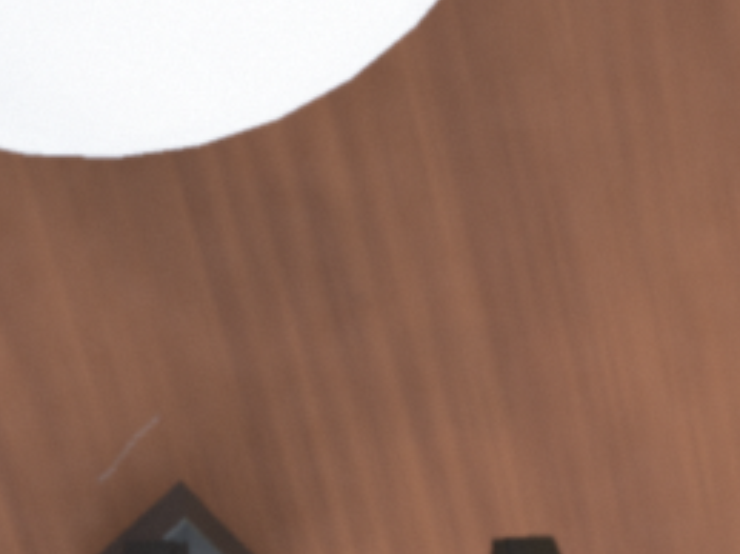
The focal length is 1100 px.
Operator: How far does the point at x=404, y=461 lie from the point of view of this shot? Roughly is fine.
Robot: Looks like 0.23 m.
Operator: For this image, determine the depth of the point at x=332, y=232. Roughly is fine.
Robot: Around 0.22 m.
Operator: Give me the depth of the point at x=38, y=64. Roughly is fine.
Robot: Its depth is about 0.19 m.
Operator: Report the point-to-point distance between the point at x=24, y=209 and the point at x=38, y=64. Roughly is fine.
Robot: My estimate is 0.03 m.
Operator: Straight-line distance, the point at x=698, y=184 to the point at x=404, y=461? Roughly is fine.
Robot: It's about 0.08 m.
